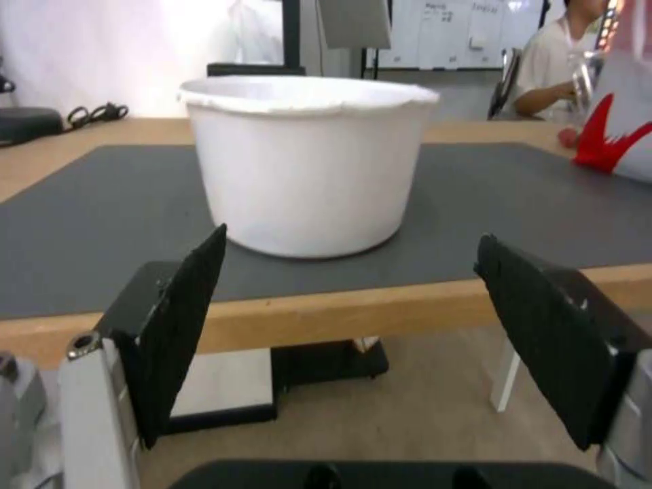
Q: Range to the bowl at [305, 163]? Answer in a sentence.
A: From the lens, the bowl at [305, 163] is about 241 millimeters away.
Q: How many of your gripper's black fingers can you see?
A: Two black gripper fingers are visible.
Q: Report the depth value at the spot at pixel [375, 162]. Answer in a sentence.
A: The distance between the lens and the spot at pixel [375, 162] is 258 millimeters.
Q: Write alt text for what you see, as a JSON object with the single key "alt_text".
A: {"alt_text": "A white round container sits on a dark grey mat on a wooden-edged table, seen between two black gripper fingers."}
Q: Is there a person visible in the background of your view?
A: Yes, a person in a light-coloured top is partly visible at the upper right.
